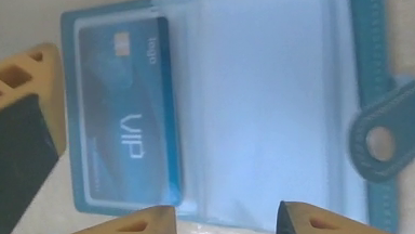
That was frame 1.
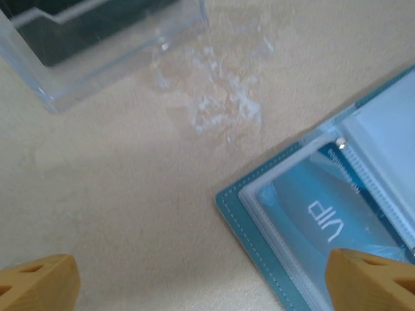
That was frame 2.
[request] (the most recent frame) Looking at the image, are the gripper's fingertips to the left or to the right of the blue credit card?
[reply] left
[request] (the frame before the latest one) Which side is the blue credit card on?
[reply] left
